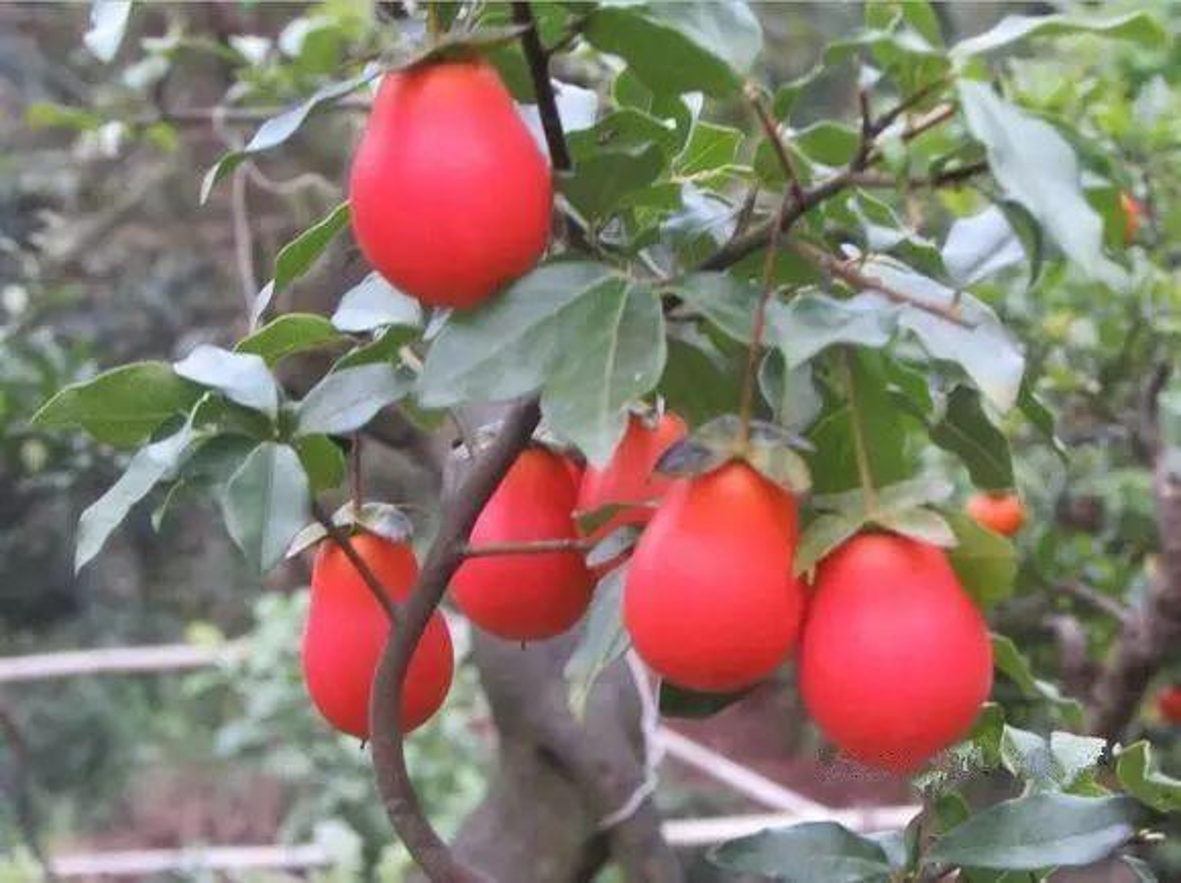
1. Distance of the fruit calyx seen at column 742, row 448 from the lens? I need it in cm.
The fruit calyx seen at column 742, row 448 sits about 50.3 cm away.
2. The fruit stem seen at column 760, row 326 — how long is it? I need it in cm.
It's about 5.4 cm long.
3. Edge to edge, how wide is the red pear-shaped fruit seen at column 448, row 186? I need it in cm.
Just about 4.0 cm.
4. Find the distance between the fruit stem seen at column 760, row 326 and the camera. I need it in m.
Approximately 0.502 m.
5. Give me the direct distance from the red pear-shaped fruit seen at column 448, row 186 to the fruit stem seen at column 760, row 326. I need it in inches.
My estimate is 2.7 in.
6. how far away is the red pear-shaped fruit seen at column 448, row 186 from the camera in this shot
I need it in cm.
The depth is 48.8 cm.
